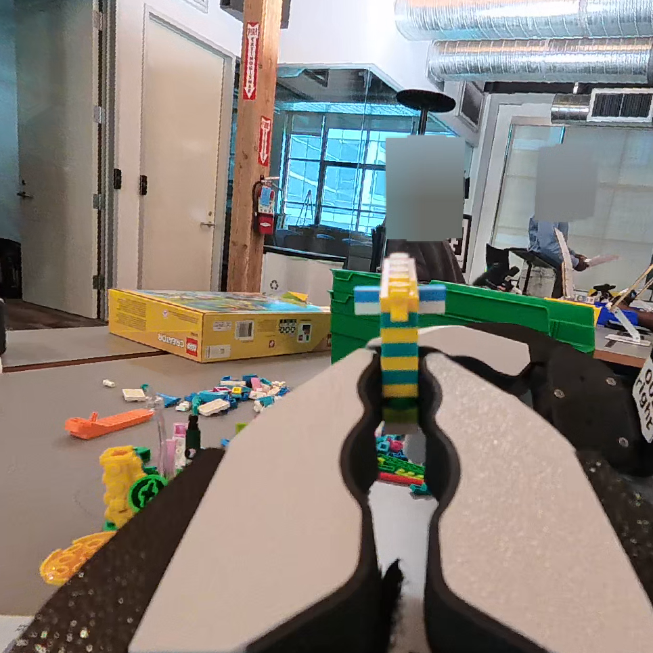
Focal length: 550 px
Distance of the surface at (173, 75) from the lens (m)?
That's 5.058 m.
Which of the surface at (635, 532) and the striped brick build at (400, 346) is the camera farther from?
the striped brick build at (400, 346)
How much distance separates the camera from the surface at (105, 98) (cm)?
Estimated at 462.9 cm.
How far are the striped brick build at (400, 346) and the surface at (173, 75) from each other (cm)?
Looks like 546.2 cm.
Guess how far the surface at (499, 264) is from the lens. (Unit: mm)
The depth is 3364 mm.
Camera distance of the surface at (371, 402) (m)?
It's roughly 0.118 m from the lens.
